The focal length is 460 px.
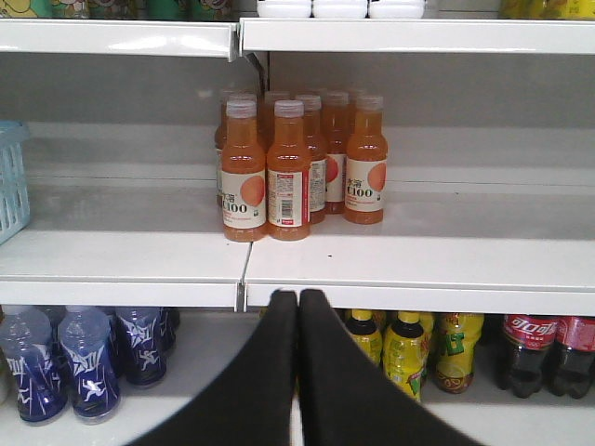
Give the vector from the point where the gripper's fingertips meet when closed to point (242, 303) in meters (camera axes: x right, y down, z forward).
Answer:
(-0.066, 0.088, 0.450)

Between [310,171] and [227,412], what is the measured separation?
0.589 meters

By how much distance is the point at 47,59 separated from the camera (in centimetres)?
81.1

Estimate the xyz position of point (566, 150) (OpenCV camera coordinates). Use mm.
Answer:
(494, -104, 844)

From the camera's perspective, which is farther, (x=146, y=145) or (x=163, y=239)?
(x=146, y=145)

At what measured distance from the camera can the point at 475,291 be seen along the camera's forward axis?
55.8 centimetres

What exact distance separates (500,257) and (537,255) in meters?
0.055

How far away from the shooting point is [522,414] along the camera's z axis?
75.1cm

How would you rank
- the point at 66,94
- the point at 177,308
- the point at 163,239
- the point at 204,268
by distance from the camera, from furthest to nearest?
the point at 177,308 → the point at 66,94 → the point at 163,239 → the point at 204,268

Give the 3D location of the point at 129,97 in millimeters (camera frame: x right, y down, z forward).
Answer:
(-297, -200, 832)

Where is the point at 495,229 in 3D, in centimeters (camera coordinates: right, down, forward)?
(31.3, 3.3, 72.1)

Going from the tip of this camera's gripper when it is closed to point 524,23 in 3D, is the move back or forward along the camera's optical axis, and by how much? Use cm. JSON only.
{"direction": "forward", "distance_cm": 31.9}

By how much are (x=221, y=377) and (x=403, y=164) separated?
824 millimetres

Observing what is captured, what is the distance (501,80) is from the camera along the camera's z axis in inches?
31.79

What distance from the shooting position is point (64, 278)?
568mm

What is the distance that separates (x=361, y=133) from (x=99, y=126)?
0.486m

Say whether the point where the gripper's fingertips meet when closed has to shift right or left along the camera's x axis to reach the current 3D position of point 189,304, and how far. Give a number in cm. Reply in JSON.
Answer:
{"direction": "left", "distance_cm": 13.2}

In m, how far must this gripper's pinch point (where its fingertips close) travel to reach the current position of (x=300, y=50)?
0.385

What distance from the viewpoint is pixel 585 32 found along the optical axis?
0.445 m

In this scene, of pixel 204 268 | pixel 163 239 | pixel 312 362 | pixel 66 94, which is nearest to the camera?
pixel 312 362

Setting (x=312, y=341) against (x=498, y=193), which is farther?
(x=498, y=193)

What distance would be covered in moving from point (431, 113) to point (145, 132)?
0.523 metres

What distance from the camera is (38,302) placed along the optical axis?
56.8 centimetres

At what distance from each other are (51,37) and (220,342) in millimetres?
639

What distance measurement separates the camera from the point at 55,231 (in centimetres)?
69.1

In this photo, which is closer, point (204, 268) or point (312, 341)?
point (312, 341)

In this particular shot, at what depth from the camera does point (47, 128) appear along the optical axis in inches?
33.59
